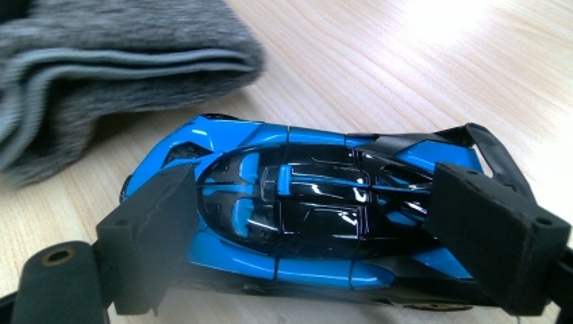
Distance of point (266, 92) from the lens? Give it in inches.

roughly 6.6 in

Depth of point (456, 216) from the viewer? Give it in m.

roughly 0.076 m

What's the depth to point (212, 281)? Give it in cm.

roughly 9.7 cm

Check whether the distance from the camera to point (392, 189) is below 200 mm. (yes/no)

yes

